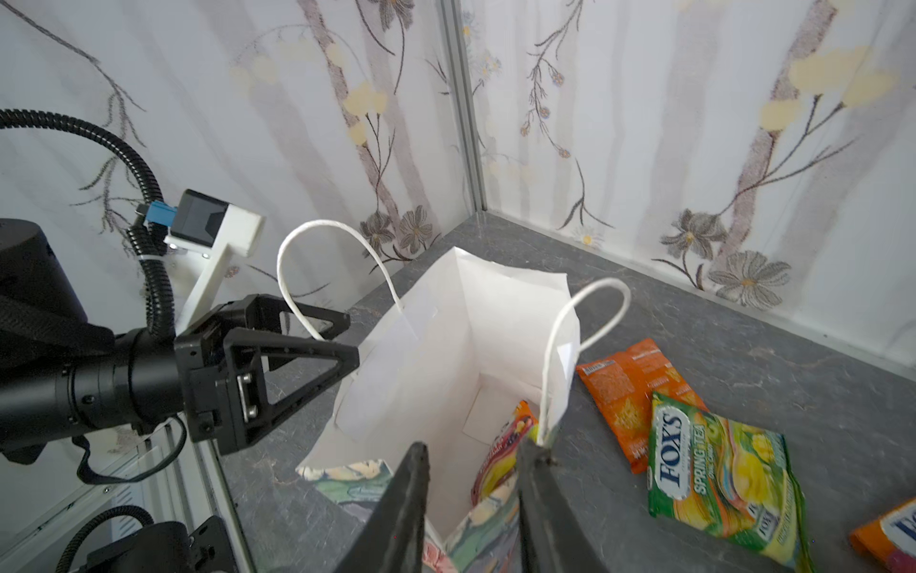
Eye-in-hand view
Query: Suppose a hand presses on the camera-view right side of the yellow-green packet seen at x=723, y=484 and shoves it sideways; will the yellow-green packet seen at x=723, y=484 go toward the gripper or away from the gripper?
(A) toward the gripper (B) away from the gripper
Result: (A)
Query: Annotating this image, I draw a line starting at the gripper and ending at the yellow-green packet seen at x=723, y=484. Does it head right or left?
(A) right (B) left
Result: (A)
